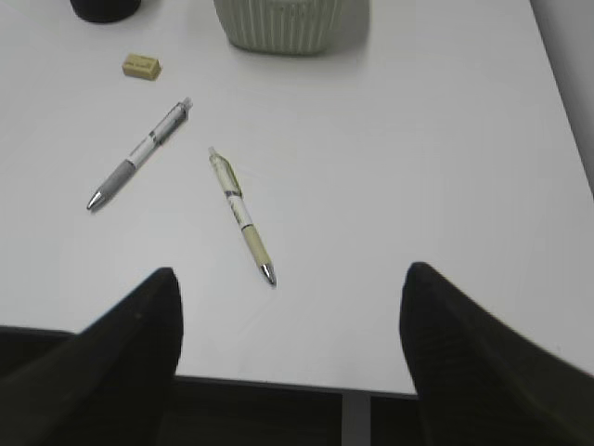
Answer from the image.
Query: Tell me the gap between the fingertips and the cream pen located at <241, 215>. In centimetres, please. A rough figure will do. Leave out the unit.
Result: 27
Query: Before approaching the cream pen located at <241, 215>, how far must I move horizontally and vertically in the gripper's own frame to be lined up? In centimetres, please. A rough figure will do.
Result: 4 left, then 9 down
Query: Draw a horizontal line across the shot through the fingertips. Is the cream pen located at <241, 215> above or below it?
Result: above
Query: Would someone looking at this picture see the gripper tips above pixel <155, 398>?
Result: yes
